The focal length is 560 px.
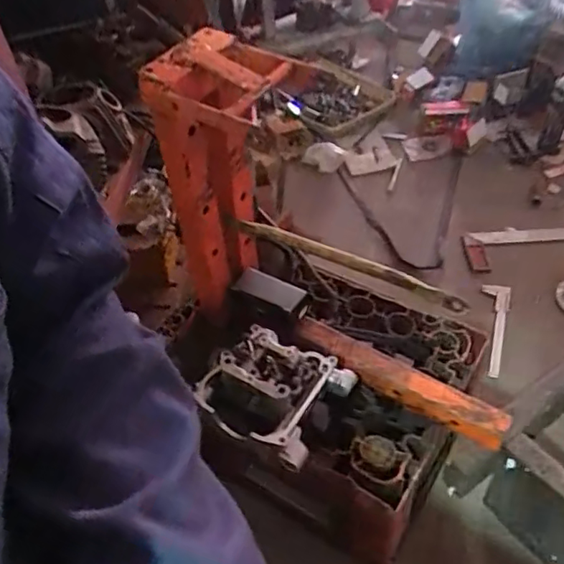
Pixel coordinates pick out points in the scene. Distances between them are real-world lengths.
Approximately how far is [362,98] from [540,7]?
0.70m

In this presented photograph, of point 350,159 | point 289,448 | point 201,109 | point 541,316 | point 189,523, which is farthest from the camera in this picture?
point 350,159

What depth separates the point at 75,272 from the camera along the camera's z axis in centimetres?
32.6

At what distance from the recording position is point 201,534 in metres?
0.30

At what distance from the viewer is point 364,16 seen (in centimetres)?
175.3

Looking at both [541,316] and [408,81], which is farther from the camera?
[408,81]

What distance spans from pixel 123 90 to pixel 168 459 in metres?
0.73

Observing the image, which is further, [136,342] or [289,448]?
[289,448]

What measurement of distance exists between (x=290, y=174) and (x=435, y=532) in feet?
3.46

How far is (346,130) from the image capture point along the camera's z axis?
1787 millimetres

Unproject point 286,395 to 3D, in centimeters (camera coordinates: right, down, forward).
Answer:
(0.5, 13.0, 64.9)

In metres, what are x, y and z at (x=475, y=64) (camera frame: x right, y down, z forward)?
(0.606, -0.681, 1.767)

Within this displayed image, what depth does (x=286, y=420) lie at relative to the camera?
662 mm

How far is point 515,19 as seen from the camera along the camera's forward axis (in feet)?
5.41

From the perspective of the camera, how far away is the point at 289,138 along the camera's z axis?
5.677 feet

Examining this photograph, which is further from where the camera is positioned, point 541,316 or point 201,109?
point 541,316

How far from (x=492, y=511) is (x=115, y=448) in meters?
0.79

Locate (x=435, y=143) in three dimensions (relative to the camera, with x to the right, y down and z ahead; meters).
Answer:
(0.454, -0.411, 1.669)

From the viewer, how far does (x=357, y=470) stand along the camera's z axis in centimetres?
68.9

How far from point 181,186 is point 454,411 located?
426 millimetres

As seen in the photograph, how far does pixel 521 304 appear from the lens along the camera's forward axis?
51.87 inches

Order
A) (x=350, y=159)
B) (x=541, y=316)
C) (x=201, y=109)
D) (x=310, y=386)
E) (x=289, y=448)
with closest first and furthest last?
1. (x=201, y=109)
2. (x=289, y=448)
3. (x=310, y=386)
4. (x=541, y=316)
5. (x=350, y=159)

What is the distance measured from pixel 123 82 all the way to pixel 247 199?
0.34 meters
